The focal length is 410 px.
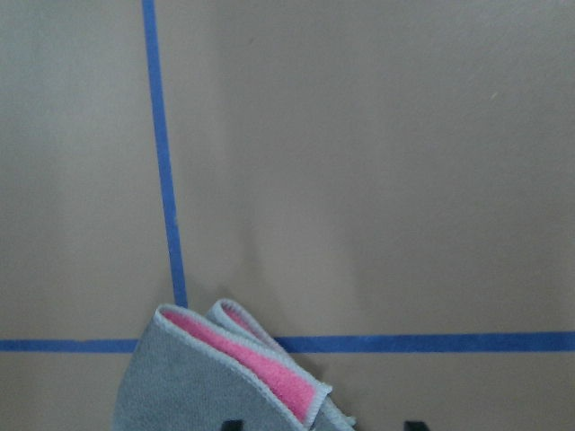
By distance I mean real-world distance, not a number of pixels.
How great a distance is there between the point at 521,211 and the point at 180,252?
0.712ft

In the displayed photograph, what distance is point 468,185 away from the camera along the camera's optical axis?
0.746ft

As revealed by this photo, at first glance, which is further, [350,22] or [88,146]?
[88,146]

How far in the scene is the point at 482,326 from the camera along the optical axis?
22.7 cm

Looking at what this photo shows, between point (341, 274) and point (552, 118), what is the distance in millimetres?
141

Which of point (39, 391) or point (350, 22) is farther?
point (39, 391)

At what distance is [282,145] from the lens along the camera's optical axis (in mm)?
266

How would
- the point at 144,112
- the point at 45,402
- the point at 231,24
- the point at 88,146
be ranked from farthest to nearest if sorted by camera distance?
the point at 45,402 > the point at 88,146 > the point at 144,112 > the point at 231,24

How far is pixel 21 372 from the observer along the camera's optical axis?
14.15 inches

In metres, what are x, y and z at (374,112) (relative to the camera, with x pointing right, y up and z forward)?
(0.051, 0.060, 0.245)

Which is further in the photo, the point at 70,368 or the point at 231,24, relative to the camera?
the point at 70,368

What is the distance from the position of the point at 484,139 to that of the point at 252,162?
0.139 metres

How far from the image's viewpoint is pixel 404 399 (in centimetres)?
24.3

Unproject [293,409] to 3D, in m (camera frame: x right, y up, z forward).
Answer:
(0.003, -0.120, 0.255)

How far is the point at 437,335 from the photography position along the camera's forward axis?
0.772 feet

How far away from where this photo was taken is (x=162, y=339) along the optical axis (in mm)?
296

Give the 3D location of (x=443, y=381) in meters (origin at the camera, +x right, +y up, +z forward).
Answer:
(0.088, -0.095, 0.235)

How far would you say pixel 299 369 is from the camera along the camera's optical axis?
258mm

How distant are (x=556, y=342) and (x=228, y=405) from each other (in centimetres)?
20.0

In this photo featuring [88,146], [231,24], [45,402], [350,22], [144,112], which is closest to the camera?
[350,22]

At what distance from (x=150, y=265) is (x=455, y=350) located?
21.2 cm

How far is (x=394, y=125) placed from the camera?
0.789 ft

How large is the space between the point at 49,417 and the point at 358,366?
0.899ft
